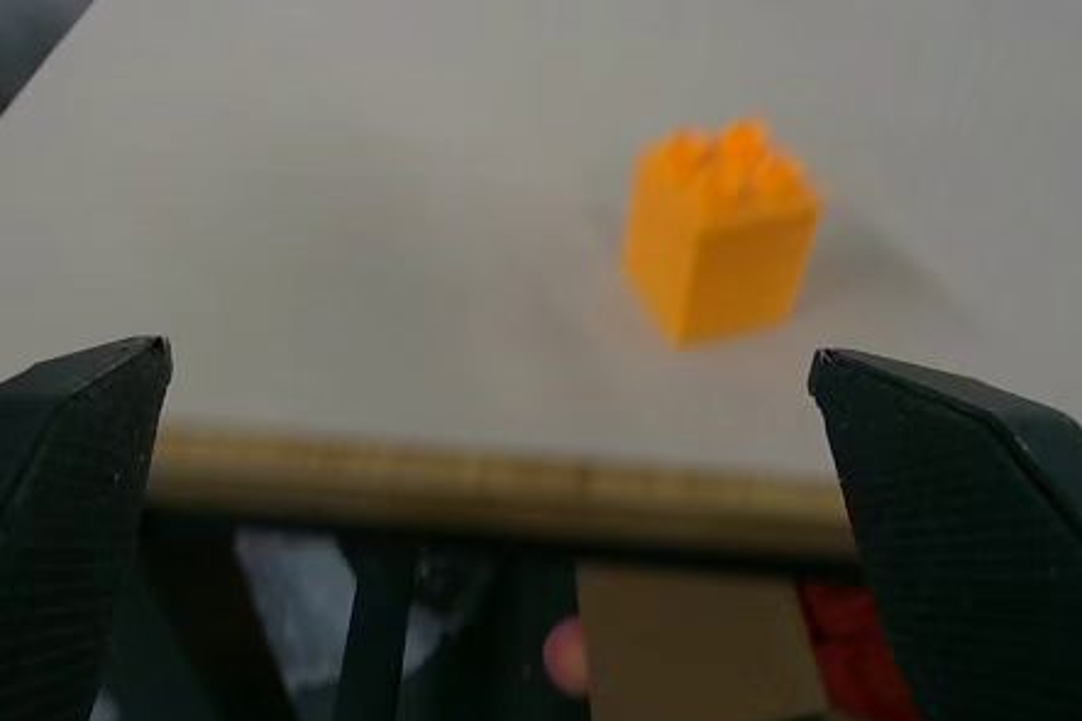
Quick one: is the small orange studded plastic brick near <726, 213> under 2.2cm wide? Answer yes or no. no
